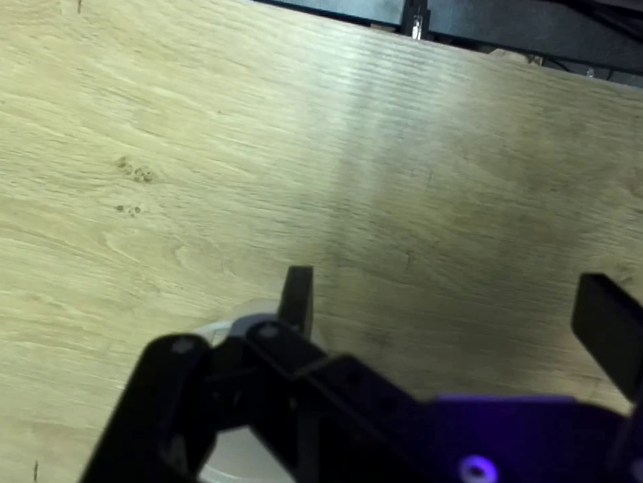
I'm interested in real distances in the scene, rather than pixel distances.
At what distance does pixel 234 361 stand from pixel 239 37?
249 millimetres

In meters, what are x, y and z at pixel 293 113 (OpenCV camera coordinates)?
(-0.018, -0.082, 0.316)

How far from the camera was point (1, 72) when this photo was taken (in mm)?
325

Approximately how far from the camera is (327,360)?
98 mm

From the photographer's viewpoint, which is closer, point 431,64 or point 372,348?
point 431,64

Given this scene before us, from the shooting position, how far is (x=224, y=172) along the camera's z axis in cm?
32.8

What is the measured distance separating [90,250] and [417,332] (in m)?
0.235

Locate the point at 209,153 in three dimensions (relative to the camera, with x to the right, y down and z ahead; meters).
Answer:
(-0.073, -0.058, 0.326)

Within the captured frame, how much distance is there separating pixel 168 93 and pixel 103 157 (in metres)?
0.062

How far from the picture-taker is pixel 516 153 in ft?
1.015

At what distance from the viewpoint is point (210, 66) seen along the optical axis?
31.3cm

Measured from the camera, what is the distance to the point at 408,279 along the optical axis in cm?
33.4

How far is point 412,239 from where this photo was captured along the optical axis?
327 mm

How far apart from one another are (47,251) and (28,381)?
0.101m

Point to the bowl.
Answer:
(241, 456)

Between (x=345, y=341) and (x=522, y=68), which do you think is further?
(x=345, y=341)

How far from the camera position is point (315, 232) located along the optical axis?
13.06 inches
